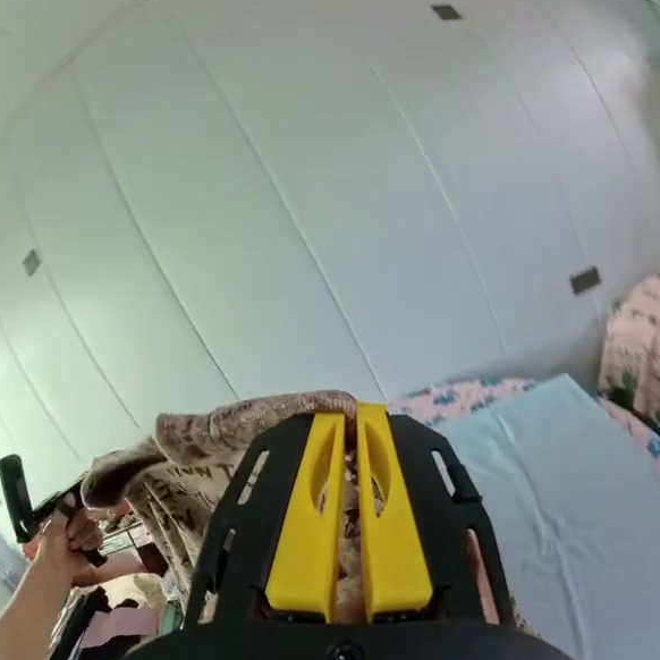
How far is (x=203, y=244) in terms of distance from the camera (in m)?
1.264

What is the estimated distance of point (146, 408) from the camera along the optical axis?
1.405 meters

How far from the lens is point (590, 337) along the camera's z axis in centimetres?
123.2

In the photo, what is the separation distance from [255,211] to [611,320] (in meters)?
1.589

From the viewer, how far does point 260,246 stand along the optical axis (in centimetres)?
126.3

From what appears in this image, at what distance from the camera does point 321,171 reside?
119.9 cm

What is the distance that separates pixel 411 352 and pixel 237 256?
81.8cm

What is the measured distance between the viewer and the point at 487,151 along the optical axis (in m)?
1.144

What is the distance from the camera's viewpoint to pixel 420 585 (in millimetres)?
48

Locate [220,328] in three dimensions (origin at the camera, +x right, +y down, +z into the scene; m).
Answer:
(-0.468, -0.021, 1.334)

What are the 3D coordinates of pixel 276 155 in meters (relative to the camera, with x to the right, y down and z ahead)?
(-0.213, -0.697, 1.190)

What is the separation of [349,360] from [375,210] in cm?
61.8

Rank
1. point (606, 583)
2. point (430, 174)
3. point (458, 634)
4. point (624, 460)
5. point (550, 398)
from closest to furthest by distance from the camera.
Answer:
point (458, 634), point (606, 583), point (624, 460), point (550, 398), point (430, 174)

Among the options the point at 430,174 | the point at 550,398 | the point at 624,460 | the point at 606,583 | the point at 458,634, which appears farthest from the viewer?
the point at 430,174

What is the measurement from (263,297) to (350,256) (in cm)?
38.5

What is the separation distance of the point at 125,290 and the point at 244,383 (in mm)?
711

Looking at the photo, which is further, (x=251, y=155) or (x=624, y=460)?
(x=251, y=155)

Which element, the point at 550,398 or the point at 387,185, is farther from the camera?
the point at 387,185

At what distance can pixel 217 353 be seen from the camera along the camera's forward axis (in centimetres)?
135.3

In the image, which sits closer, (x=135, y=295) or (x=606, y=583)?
(x=606, y=583)

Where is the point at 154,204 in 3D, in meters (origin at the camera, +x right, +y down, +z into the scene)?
(-0.736, -0.571, 1.232)

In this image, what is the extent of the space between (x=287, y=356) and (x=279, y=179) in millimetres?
721

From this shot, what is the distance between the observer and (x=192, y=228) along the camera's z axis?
49.29 inches
